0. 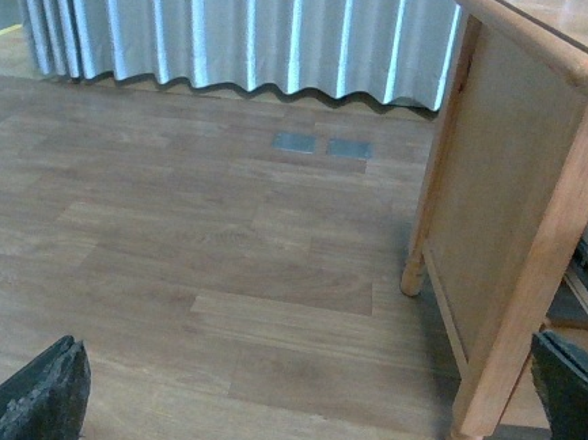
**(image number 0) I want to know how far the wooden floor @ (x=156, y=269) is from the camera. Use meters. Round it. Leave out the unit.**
1.0

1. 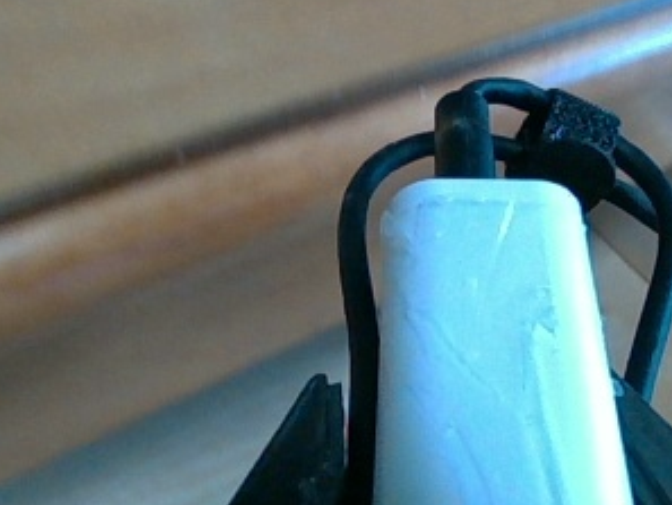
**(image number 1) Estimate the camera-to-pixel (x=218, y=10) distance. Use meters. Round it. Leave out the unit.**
0.2

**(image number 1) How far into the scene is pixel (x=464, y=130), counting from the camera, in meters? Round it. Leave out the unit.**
0.1

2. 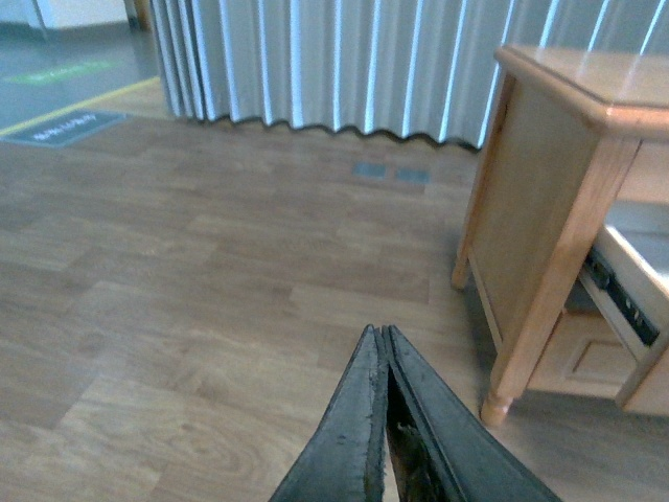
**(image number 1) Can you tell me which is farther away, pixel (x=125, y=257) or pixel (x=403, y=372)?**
pixel (x=125, y=257)

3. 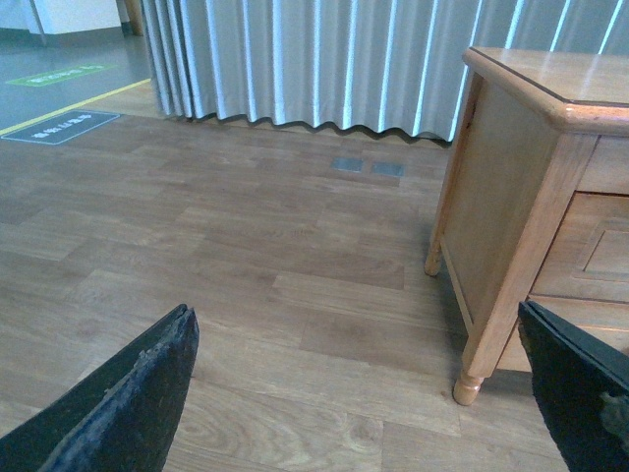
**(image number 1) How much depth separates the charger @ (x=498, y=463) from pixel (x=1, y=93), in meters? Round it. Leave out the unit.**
0.1

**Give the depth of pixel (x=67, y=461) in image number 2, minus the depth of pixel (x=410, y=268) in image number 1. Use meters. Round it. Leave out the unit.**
0.5

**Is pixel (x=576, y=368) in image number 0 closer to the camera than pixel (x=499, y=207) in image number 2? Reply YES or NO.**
YES.

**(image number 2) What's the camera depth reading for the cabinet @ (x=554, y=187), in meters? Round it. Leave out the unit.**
0.5

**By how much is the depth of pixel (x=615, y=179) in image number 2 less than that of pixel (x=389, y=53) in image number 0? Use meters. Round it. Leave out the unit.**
1.5

